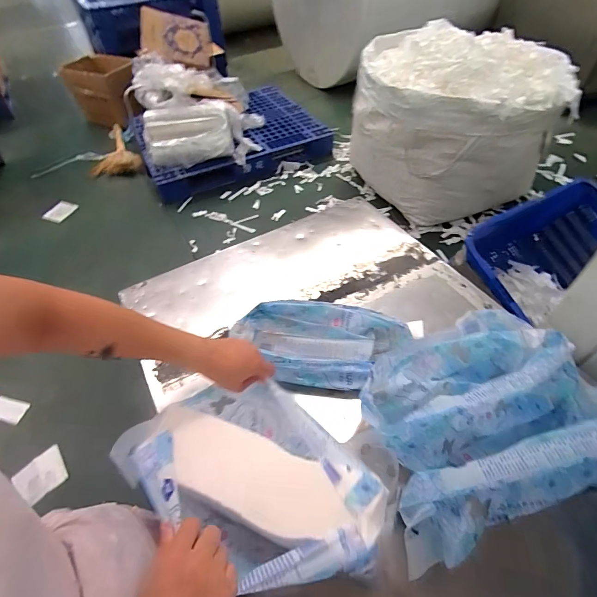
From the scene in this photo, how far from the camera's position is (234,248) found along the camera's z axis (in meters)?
0.938

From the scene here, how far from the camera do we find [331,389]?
650 mm

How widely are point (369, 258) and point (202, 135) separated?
184.7 cm

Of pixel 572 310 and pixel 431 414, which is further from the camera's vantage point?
pixel 572 310

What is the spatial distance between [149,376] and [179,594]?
43.6 centimetres

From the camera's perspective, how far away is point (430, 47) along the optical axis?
181.7 centimetres

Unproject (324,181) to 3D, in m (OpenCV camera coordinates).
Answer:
(0.181, -0.826, 2.498)

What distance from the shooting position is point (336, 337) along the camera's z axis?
28.15 inches

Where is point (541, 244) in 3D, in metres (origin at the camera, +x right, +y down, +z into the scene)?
(1.200, -0.266, 1.748)

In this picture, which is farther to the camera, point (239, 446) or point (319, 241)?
point (319, 241)

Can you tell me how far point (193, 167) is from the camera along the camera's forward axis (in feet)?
7.578

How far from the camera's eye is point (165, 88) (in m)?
2.256

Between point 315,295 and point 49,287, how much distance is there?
537 mm

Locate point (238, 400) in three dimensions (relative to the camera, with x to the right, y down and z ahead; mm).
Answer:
(-93, 159, 549)

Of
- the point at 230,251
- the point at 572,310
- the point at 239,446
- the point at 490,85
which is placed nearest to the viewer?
the point at 239,446

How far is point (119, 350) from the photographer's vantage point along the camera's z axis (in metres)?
0.435

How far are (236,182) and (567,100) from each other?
75.00 inches

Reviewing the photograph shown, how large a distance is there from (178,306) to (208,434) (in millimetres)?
440

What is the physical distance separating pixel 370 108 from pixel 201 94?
125.3 centimetres

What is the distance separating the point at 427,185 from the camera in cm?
193.2

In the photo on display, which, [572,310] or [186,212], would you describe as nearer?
[572,310]

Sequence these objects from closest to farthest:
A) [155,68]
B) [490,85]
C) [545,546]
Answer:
[545,546], [490,85], [155,68]

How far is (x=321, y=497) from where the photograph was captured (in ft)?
1.324
